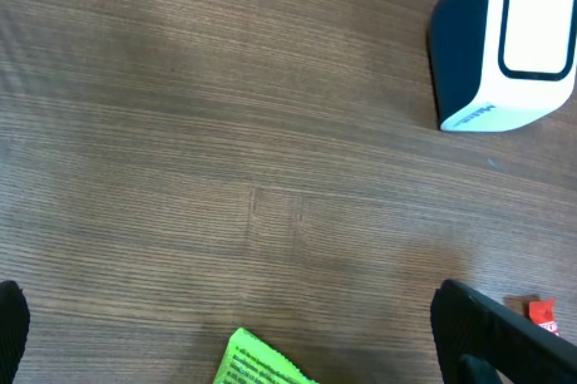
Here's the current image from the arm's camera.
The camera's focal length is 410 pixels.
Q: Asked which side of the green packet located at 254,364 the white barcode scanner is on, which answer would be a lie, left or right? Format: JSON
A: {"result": "left"}
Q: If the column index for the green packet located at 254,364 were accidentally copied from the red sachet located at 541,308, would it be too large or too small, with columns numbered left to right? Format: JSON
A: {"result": "too large"}
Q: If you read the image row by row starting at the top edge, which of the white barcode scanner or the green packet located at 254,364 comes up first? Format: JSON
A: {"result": "the white barcode scanner"}
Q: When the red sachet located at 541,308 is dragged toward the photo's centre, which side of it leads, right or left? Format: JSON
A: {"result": "left"}
